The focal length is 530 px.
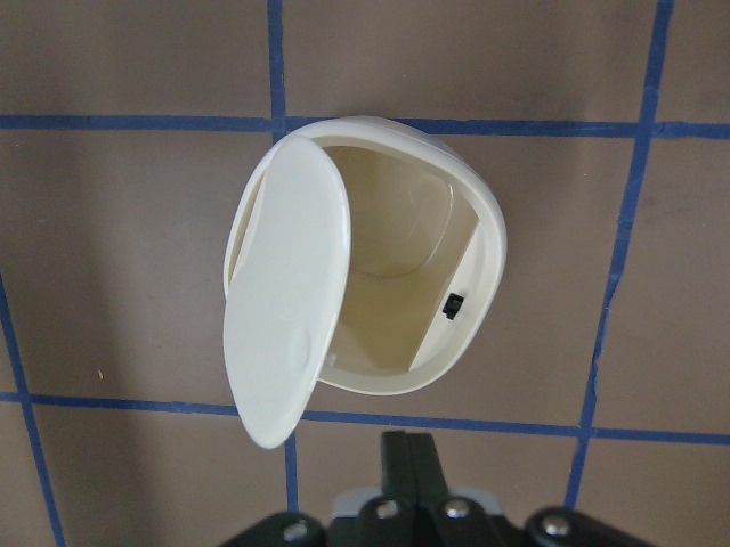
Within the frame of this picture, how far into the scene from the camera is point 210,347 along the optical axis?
0.428 meters

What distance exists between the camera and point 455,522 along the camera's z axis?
10.8 cm

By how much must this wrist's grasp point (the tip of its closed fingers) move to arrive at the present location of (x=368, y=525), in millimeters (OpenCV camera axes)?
(-11, -8, -52)

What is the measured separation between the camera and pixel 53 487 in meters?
0.498

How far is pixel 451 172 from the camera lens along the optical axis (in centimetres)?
23.3

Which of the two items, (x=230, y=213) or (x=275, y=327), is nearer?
(x=275, y=327)

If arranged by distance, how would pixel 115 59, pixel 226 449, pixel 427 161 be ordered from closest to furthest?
pixel 427 161, pixel 115 59, pixel 226 449

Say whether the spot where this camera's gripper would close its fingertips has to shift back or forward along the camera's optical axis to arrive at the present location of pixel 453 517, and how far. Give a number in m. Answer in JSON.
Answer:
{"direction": "back", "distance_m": 0.050}

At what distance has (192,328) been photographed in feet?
1.391

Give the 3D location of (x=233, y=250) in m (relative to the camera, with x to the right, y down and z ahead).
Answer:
(-0.066, -0.009, 0.251)

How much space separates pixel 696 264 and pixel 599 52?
16.4cm

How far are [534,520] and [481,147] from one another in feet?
0.938

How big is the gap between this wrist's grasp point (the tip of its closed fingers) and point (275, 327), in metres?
0.070

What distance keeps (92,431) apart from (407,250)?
0.330 m

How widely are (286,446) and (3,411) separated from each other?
259 millimetres

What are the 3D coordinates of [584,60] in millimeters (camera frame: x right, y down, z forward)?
(134, -132, 333)

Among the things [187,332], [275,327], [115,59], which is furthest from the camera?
[187,332]

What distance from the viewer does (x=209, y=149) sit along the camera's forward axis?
0.371 m

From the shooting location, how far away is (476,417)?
1.415ft

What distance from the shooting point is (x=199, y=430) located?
45.9cm

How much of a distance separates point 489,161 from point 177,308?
26.4 centimetres

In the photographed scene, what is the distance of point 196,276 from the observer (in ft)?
1.335

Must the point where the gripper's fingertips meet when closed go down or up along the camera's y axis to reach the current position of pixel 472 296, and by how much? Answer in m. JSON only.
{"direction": "up", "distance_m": 0.047}

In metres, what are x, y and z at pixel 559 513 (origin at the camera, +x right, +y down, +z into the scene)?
(0.038, 0.049, 0.106)

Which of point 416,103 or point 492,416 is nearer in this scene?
point 416,103

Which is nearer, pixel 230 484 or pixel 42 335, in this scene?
pixel 42 335

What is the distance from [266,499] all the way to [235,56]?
375 millimetres
